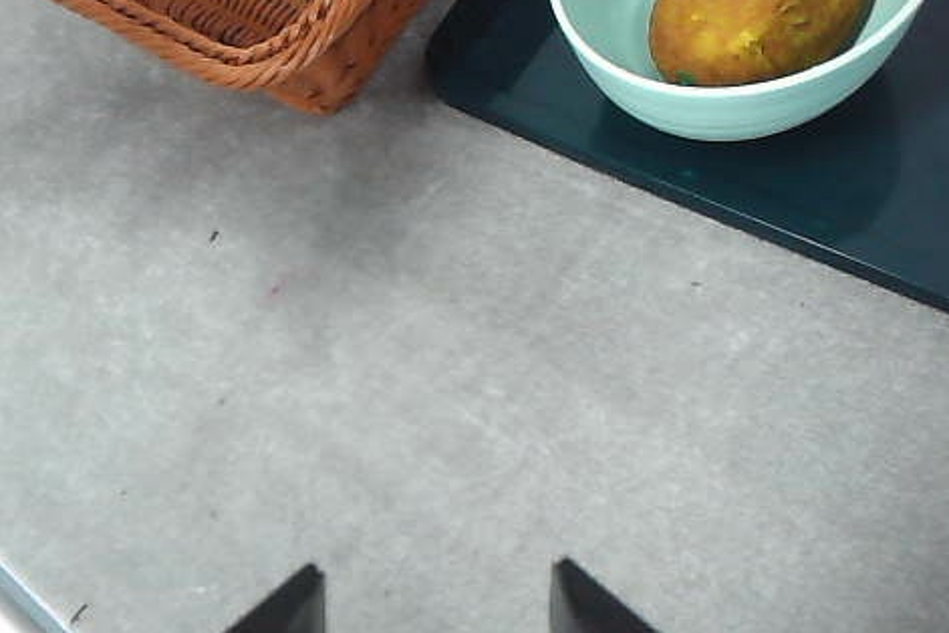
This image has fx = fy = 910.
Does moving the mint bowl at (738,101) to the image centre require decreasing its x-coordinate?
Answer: yes
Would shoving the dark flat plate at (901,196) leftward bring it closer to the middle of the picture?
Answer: yes
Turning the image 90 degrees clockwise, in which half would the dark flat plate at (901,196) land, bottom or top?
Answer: bottom
